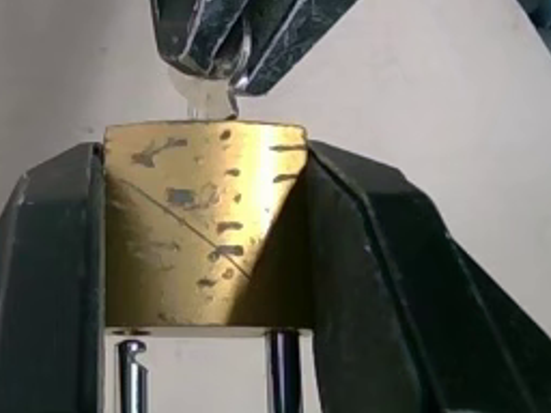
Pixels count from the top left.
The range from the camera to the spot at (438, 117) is 23.0 centimeters.
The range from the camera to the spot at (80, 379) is 6.2 centimeters.
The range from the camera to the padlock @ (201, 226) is 8.8 centimeters.
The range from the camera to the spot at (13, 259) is 7.1 centimeters.
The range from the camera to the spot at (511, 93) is 24.3 centimeters.
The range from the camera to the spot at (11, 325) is 6.5 centimeters.
